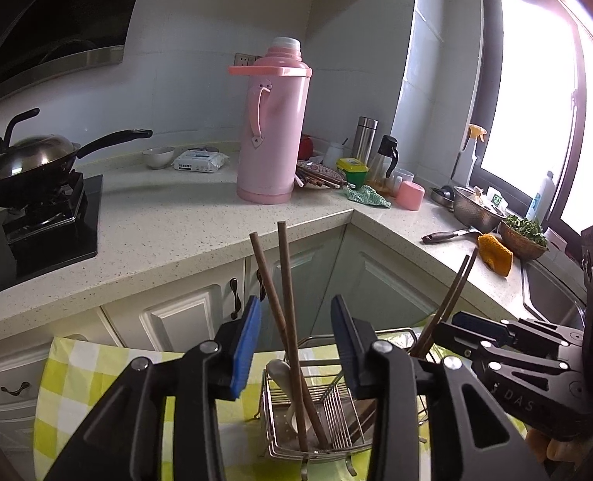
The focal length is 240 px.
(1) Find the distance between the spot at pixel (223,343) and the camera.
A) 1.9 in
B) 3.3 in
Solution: B
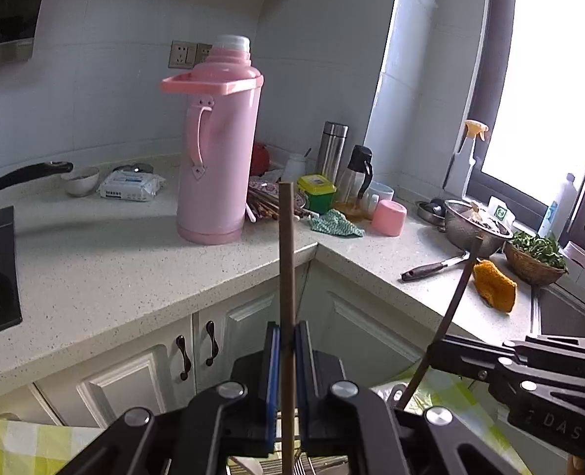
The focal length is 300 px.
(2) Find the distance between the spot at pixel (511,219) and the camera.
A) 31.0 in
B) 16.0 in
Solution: A
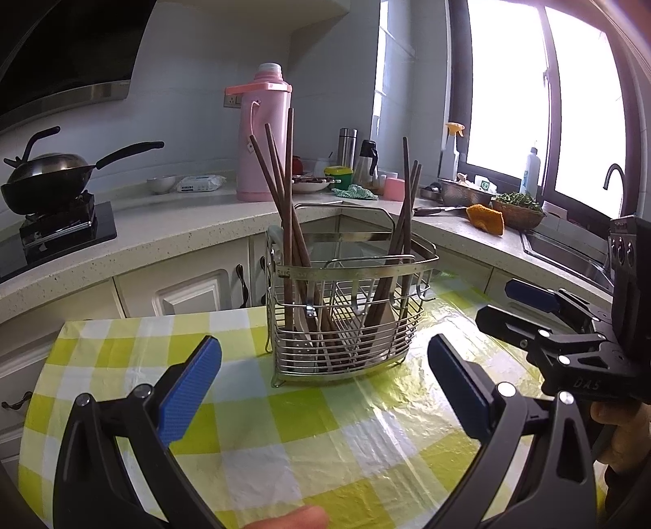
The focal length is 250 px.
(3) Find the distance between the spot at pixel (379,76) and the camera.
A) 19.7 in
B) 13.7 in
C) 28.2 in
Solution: C
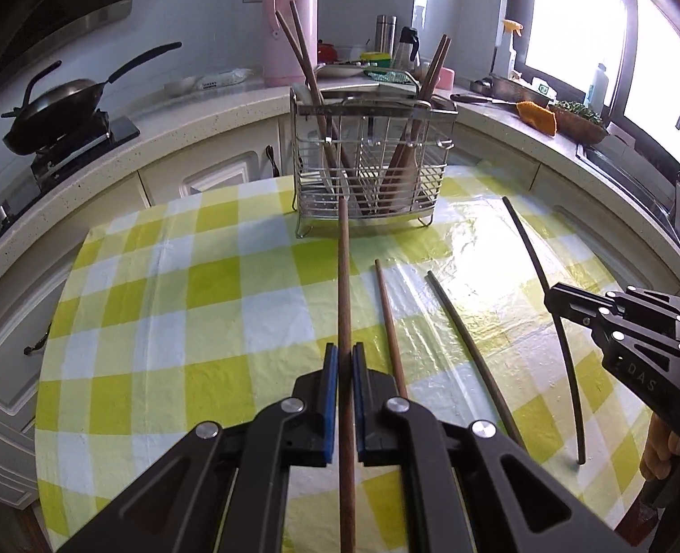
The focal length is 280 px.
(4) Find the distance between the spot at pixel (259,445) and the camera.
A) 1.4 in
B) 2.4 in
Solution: B
